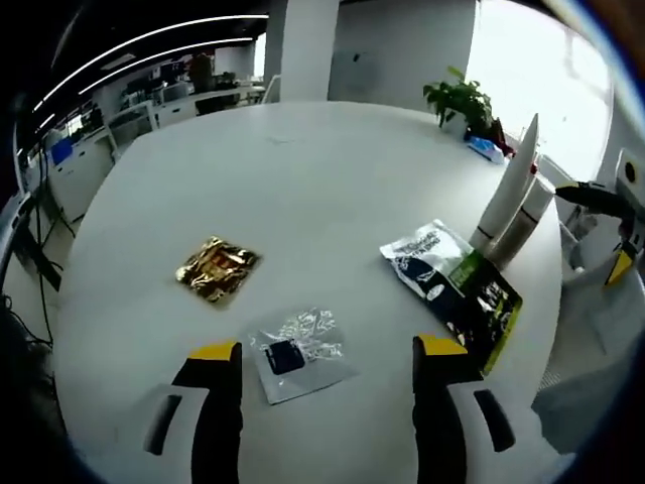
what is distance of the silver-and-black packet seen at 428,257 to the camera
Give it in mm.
Maybe 201 millimetres.
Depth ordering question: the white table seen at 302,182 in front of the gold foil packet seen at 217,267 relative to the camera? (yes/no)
No.
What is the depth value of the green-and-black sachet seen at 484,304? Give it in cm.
The depth is 16.3 centimetres.
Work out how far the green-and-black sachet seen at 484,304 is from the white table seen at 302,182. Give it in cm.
~27.2 centimetres
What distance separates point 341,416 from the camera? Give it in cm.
10.1 centimetres.
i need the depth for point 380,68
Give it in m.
Looks like 2.134 metres.
